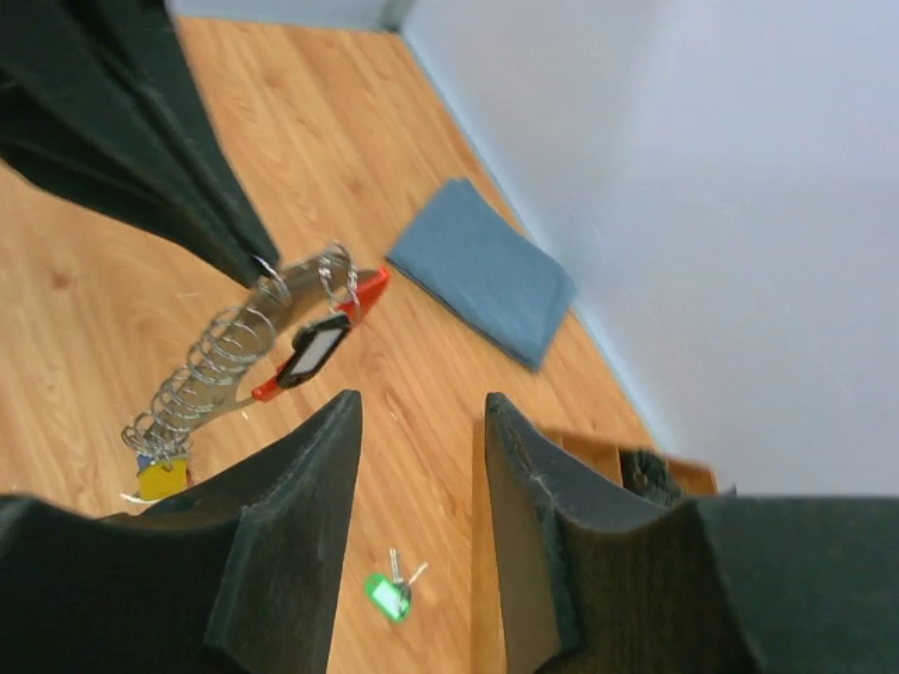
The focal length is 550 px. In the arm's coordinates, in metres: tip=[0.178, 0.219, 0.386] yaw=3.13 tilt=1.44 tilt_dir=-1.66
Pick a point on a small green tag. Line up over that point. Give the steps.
Small green tag: at (382, 590)
Going straight down, the gripper lands at: (204, 574)
Offset right in the image ≈ 0.154 m
Offset up in the image ≈ -0.003 m
Image right, in the arm's axes = (cos(yaw), sin(yaw)) = (cos(3.13), sin(3.13)) = (-1.000, 0.012)
Image up, in the arm's axes = (-sin(yaw), cos(yaw)) = (-0.012, -1.000)
Move = offset right × image right + offset up × image up = 0.154 × (-1.000, 0.012) + (-0.003) × (-0.012, -1.000) = (-0.154, 0.005) m
Goal = tip + move = (0.178, 0.219) + (-0.154, 0.005) = (0.024, 0.224) m
Distance to move = √((-0.154)² + 0.005²) = 0.154 m
Lined up before the move (within 0.02 m)? 0.154 ≥ 0.02, so no
